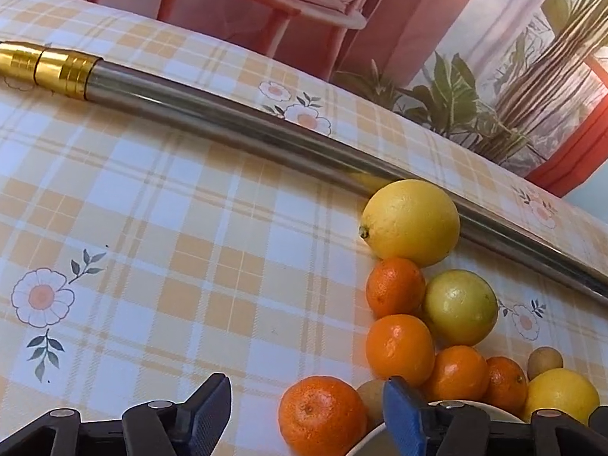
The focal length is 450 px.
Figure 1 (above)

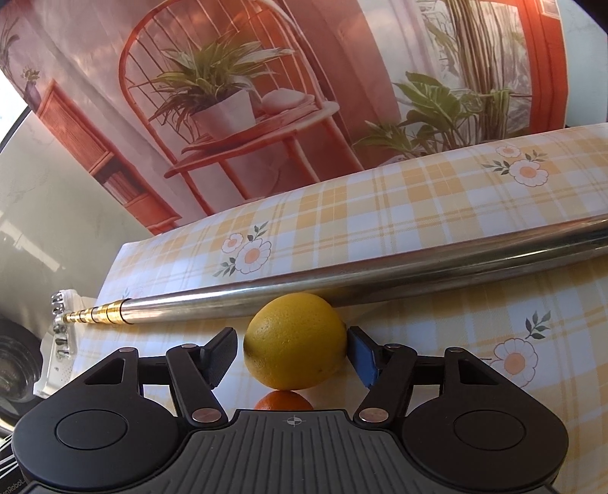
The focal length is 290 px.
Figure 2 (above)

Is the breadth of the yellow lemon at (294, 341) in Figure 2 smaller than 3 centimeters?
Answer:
No.
